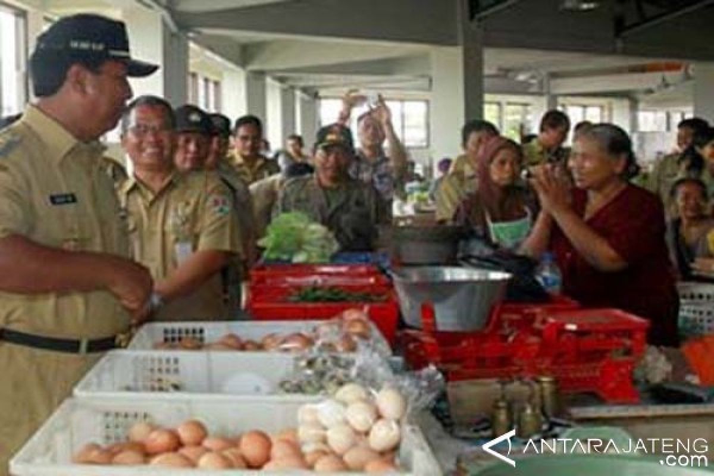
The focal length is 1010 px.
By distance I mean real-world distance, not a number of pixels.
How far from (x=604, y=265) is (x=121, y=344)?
1302 millimetres

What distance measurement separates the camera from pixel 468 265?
284 centimetres

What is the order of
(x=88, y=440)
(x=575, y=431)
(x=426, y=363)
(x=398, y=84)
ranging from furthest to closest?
(x=398, y=84), (x=426, y=363), (x=575, y=431), (x=88, y=440)

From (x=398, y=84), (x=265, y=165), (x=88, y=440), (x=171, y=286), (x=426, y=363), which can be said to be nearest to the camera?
(x=88, y=440)

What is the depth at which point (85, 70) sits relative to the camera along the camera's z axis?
2201 millimetres

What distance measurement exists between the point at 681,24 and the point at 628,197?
9.31 metres

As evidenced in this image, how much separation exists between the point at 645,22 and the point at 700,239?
6.28m

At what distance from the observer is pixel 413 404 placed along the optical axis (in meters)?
1.62

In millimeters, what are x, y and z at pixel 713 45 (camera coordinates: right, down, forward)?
(4081, -2206, 11617)

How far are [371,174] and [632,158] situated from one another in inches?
108

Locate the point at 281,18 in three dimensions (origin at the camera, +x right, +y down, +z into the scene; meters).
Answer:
(-0.64, -1.86, 8.59)

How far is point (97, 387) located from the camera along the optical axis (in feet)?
5.56

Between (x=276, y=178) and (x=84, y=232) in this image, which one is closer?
(x=84, y=232)

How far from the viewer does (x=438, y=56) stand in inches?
390

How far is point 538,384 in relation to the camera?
2.12 m

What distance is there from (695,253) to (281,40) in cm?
718

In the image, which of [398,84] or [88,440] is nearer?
[88,440]

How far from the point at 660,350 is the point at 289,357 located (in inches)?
47.0

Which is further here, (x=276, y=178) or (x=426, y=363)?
(x=276, y=178)

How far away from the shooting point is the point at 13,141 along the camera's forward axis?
2.13 meters

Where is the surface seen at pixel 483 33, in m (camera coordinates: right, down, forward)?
(1.23, -1.99, 9.86)

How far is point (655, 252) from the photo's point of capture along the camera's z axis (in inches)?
110

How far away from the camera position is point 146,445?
148cm
